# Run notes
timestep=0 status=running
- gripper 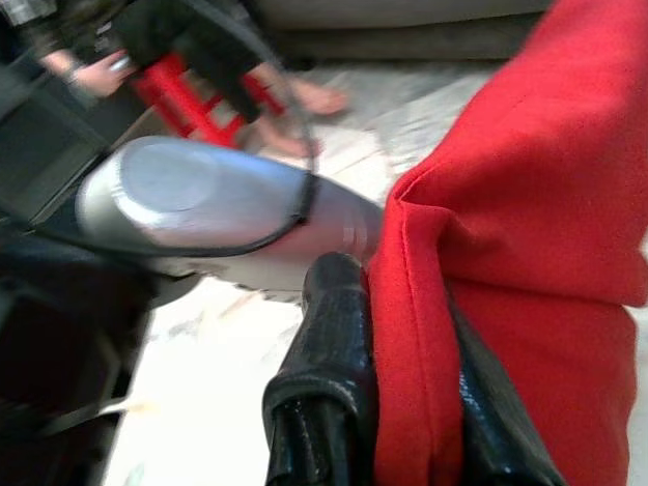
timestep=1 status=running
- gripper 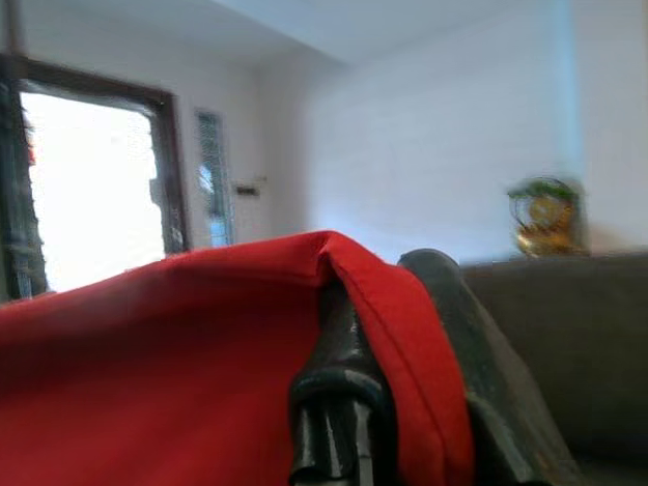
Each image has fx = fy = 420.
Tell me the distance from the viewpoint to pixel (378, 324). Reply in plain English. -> Pixel (378, 324) appears at a camera distance of 62 mm.
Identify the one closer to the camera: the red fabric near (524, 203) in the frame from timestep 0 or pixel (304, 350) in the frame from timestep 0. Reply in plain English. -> Comparing the red fabric near (524, 203) in the frame from timestep 0 and pixel (304, 350) in the frame from timestep 0, the smaller distance from the camera belongs to pixel (304, 350) in the frame from timestep 0.
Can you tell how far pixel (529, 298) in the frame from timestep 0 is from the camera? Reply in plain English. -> Looking through the camera, pixel (529, 298) in the frame from timestep 0 is about 100 mm away.
